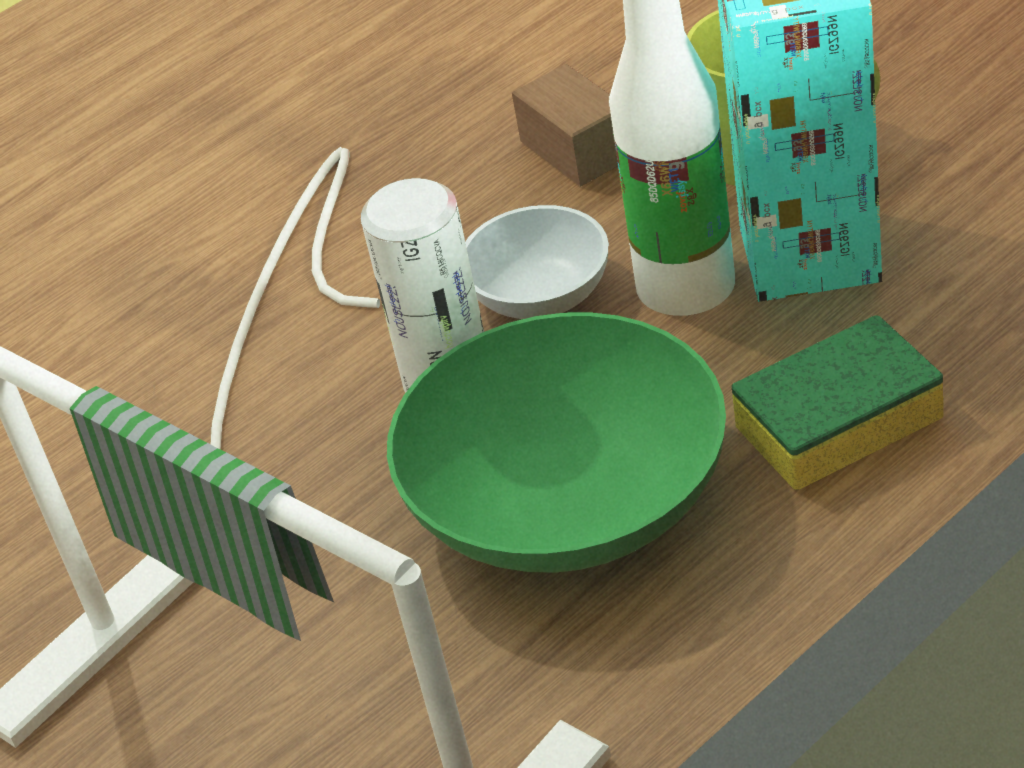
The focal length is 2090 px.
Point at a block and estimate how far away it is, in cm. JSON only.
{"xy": [567, 123], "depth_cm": 132.7}
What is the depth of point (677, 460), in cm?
113.7
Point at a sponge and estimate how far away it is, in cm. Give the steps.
Pixel: (837, 401)
Edge pixels: (752, 443), (924, 357)
Apparent span = sqrt((924 - 752)**2 + (443 - 357)**2) = 192 px
Physical span ~ 10.4 cm
Depth = focal length * physical span / apparent span = 2090 * 10.4 / 192 = 113.2 cm
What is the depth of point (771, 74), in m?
1.130
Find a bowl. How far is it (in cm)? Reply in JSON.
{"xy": [537, 260], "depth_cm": 129.1}
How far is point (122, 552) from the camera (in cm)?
116.7
